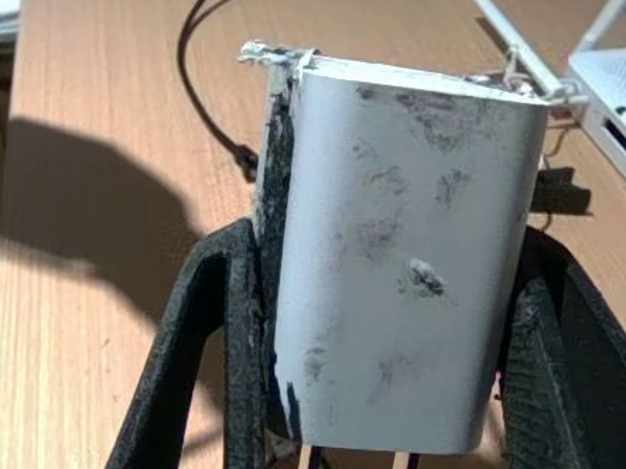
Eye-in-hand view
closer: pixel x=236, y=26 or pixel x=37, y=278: pixel x=37, y=278
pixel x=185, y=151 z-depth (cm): 65.8
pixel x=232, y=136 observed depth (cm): 67.9
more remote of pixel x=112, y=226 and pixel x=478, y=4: pixel x=478, y=4
